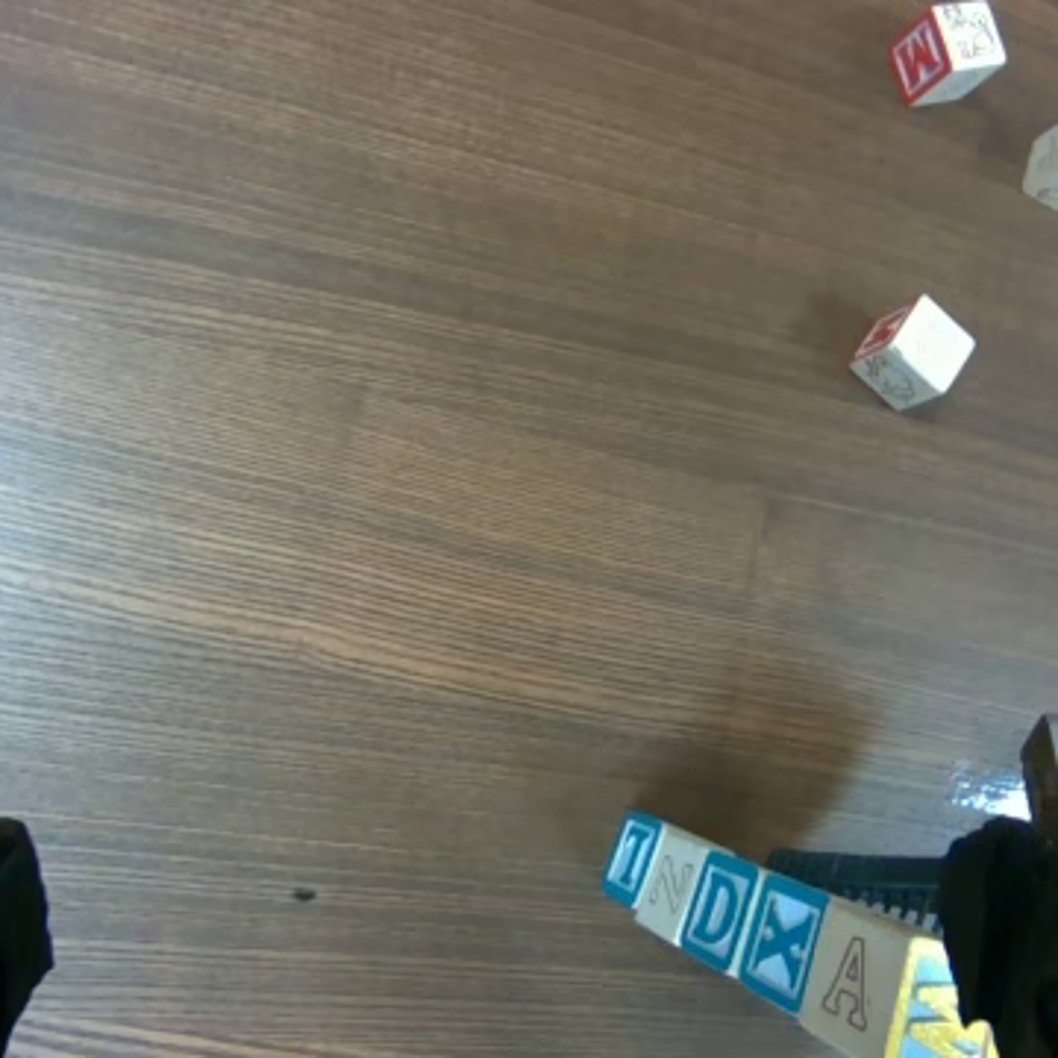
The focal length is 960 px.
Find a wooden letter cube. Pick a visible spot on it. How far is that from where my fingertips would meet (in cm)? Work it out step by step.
Where the fingertips would meet: at (500, 869), depth ≈ 9.5 cm
Wooden letter cube: at (915, 348), depth ≈ 37.2 cm
Forward = object depth − fingertip depth = 37.2 − 9.5 = 27.7 cm
Right of the fingertips ≈ 15.9 cm
Down from the fingertips ≈ -10.5 cm
Distance = √(forward² + right² + down²) = √(27.7² + 15.9² + (-10.5)²) = 33.6 cm
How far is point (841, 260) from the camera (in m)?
0.404
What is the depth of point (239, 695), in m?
0.317
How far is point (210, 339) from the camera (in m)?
0.330
